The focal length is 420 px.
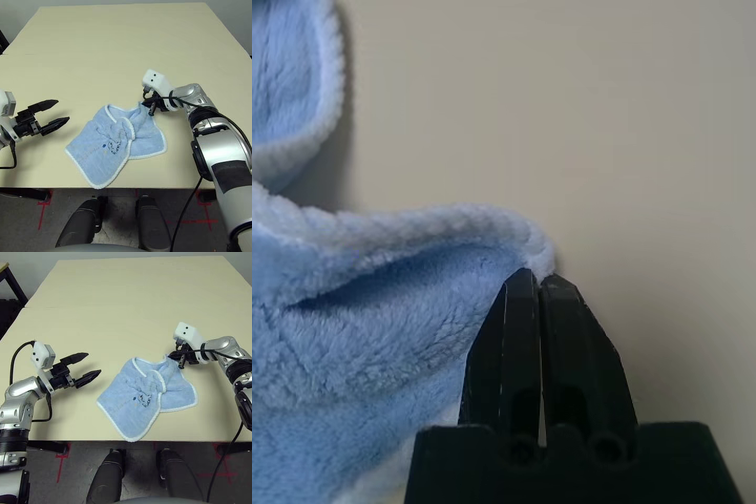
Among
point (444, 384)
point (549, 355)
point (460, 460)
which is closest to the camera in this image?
point (460, 460)

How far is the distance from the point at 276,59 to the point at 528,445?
13.5 centimetres

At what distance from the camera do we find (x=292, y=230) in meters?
0.10

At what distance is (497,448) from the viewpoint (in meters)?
0.06

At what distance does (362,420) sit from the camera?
0.12 meters

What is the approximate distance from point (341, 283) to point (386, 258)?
0.01 meters

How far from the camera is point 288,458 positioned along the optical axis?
0.11m

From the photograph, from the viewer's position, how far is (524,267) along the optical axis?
0.425 feet

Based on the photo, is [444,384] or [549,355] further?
[444,384]

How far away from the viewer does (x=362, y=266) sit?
0.11 m

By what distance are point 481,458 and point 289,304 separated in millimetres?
74

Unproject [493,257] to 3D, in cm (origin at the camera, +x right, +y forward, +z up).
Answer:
(-0.3, 13.0, -0.2)

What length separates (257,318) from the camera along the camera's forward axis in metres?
0.10

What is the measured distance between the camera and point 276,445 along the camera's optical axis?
0.11 m

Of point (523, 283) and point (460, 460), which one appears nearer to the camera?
point (460, 460)

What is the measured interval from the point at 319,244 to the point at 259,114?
0.06 meters

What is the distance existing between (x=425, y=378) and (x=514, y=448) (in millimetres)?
66

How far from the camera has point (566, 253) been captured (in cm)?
14.9

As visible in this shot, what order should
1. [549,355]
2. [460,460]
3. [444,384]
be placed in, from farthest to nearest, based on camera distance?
[444,384], [549,355], [460,460]

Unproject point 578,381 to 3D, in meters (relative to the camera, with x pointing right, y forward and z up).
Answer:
(0.015, 0.084, -0.026)

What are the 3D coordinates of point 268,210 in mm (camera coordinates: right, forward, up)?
(-59, 101, 10)

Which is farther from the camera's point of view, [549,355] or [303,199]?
[303,199]

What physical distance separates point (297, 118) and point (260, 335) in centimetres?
6.9
